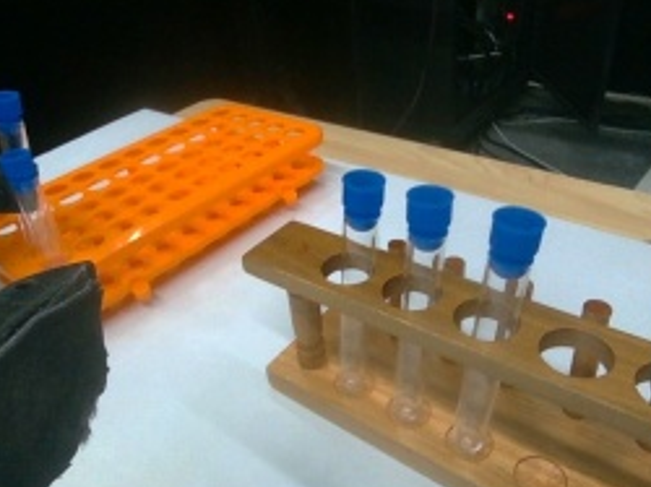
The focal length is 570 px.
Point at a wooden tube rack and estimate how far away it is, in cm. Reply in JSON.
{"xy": [595, 477], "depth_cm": 21.9}
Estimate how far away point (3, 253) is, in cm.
34.1
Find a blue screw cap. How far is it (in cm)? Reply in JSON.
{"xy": [363, 180], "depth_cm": 20.7}
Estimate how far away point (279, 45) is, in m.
1.623
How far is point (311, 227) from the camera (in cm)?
25.7
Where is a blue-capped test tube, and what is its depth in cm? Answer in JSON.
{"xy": [516, 222], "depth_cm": 17.4}
